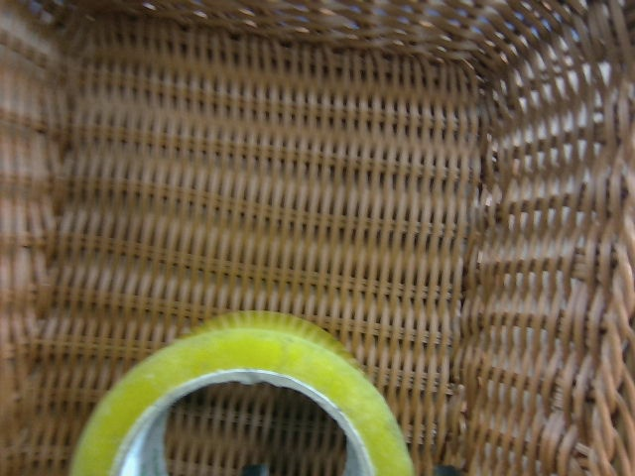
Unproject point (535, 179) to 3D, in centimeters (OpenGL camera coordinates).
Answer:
(8.4, 2.3, -17.7)

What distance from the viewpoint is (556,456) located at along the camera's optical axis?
0.15 metres

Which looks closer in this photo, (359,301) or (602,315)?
(602,315)

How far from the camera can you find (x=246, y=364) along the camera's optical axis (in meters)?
0.14

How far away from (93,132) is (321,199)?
9.6 centimetres

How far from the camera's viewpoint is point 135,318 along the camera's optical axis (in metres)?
0.18

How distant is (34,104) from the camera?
0.17 meters

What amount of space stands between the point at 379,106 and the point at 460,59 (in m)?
0.04

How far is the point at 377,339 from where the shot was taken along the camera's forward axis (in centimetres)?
19.2

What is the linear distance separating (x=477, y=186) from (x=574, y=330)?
0.07 m

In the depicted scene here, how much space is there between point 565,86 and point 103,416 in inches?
7.68

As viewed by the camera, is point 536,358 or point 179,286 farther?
point 179,286

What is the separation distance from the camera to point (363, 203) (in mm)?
193

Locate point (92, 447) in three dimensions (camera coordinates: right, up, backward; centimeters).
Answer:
(-7.1, -6.5, -14.5)

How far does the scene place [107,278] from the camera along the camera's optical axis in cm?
18.3

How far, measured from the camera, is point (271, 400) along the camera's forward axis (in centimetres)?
18.9

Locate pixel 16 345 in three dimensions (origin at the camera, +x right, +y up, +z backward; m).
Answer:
(-0.115, -0.040, -0.176)

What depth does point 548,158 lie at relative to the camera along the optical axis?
173mm

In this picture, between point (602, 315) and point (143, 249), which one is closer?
point (602, 315)

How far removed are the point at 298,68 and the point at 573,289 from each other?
0.14 m
